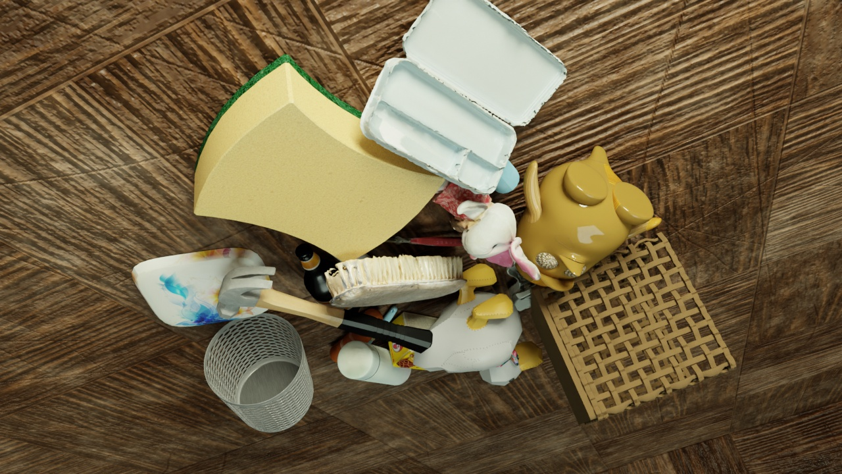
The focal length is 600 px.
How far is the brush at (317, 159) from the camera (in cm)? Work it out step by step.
Opposite edges: (221, 108), (386, 240)
True size parallel to the image plane ≈ 25.0 cm
Size in pixels = √((386 - 221)² + (240 - 108)²) = 211 px
Depth = focal length · true size / size in pixels = 600 · 25.0 / 211 = 71.1 cm
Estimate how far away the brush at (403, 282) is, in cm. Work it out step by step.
Opposite edges: (326, 285), (463, 271)
True size parallel to the image plane ≈ 20.1 cm
Size in pixels = √((463 - 326)² + (285 - 271)²) = 138 px
Depth = focal length · true size / size in pixels = 600 · 20.1 / 138 = 87.4 cm
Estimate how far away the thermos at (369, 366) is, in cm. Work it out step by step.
Opposite edges: (337, 356), (411, 371)
True size parallel to the image plane ≈ 14.0 cm
Size in pixels = √((411 - 337)² + (371 - 356)²) = 76 px
Depth = focal length · true size / size in pixels = 600 · 14.0 / 76 = 110.5 cm
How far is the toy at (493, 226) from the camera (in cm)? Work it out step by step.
Opposite edges: (445, 186), (540, 279)
True size parallel to the image plane ≈ 17.6 cm
Size in pixels = √((540 - 445)² + (279 - 186)²) = 133 px
Depth = focal length · true size / size in pixels = 600 · 17.6 / 133 = 79.4 cm
